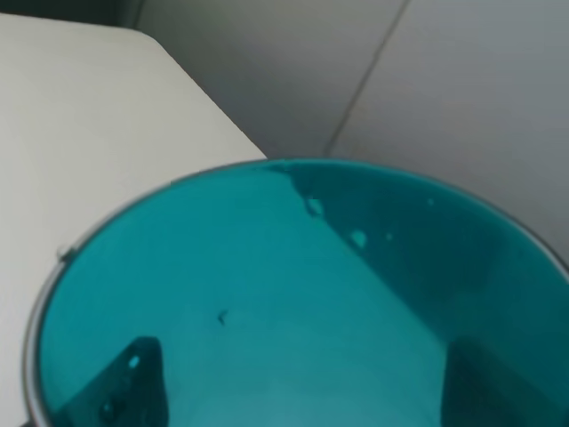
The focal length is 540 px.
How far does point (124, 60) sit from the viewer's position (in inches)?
20.53

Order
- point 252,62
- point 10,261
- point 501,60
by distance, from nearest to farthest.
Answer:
point 10,261
point 501,60
point 252,62

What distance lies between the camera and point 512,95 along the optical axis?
0.43 meters

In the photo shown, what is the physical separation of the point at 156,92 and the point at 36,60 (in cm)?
10.2

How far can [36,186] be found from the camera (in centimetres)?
35.4

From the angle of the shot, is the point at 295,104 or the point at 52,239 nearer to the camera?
the point at 52,239

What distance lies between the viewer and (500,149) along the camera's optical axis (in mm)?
452

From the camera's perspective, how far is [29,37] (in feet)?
1.62

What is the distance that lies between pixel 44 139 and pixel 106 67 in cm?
13.4

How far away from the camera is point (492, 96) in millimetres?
444

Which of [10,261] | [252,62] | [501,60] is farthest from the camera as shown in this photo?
[252,62]

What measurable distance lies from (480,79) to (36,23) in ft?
1.34

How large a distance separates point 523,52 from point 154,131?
0.30m

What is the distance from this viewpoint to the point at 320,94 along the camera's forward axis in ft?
1.81

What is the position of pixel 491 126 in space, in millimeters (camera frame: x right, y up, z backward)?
(169, 73, -452)

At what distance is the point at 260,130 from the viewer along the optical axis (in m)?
0.62

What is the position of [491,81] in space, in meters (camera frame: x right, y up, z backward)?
(0.165, 0.108, -0.441)

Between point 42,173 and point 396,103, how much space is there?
30.6 centimetres

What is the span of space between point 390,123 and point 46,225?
31.5 centimetres

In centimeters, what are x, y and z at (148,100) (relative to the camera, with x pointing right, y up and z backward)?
(-12.2, 10.1, -48.1)

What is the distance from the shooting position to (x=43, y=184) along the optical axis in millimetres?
357

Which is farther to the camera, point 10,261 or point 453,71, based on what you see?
point 453,71
